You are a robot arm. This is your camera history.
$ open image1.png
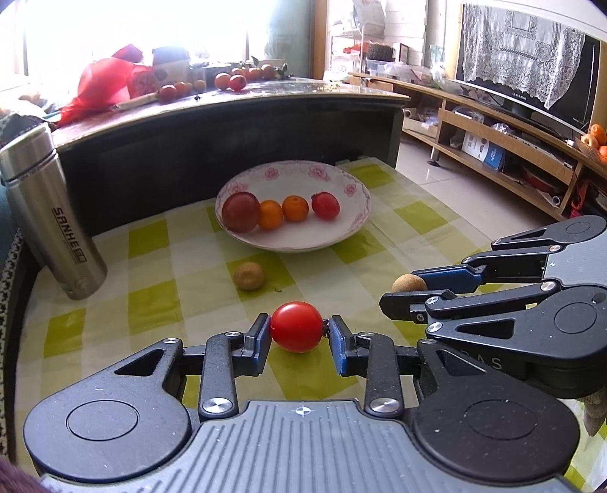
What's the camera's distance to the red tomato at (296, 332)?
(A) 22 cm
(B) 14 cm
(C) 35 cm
(B) 14 cm
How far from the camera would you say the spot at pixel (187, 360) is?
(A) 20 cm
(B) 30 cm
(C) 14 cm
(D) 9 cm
(D) 9 cm
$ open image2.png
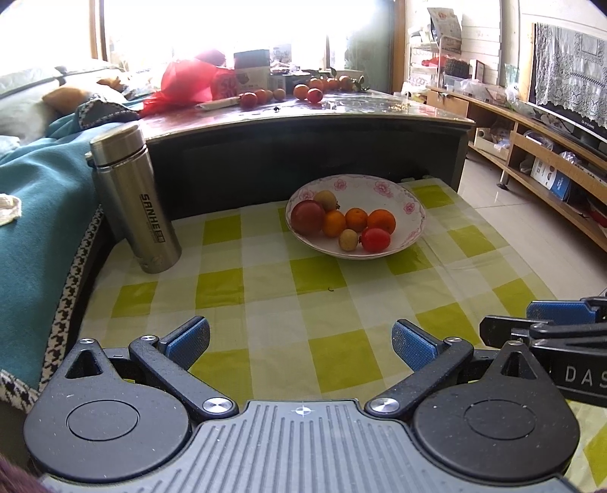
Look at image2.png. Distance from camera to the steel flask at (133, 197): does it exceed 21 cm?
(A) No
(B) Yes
(B) Yes
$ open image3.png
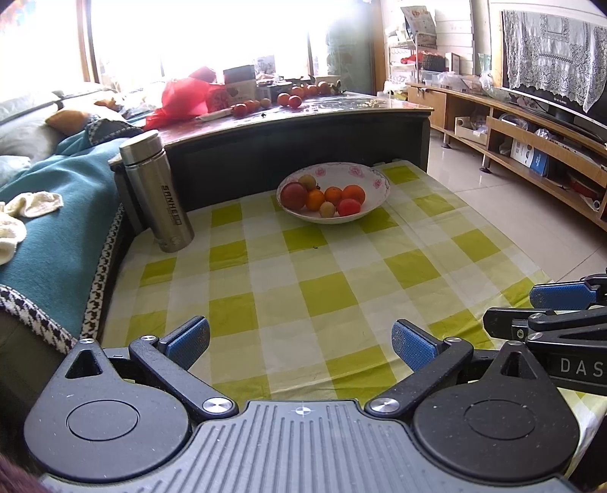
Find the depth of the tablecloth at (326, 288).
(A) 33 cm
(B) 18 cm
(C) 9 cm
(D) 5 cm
(A) 33 cm
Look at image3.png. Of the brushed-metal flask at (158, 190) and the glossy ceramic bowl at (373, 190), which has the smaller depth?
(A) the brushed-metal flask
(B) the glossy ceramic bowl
(A) the brushed-metal flask
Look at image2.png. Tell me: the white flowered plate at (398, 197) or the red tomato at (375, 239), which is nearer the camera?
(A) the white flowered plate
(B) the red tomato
(B) the red tomato
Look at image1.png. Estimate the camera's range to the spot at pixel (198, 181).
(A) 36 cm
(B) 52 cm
(A) 36 cm
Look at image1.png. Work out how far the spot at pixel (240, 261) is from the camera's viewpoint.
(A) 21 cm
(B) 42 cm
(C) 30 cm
(C) 30 cm
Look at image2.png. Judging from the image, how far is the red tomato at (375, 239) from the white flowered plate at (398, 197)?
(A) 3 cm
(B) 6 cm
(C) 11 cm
(C) 11 cm
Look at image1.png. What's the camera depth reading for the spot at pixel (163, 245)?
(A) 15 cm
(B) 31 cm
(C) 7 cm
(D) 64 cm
(B) 31 cm
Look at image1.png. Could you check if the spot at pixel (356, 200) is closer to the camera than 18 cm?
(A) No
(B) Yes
(A) No
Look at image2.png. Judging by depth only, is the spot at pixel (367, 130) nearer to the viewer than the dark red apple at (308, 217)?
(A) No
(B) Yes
(A) No
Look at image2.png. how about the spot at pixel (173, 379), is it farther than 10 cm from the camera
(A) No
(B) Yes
(A) No
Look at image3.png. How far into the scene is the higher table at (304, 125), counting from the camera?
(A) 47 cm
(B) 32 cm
(A) 47 cm
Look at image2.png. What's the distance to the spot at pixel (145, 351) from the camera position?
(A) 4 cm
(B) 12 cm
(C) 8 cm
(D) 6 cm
(C) 8 cm
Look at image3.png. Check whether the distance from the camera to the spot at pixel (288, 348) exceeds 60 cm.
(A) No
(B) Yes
(A) No
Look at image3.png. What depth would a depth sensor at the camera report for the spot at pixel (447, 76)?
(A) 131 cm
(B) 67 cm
(A) 131 cm
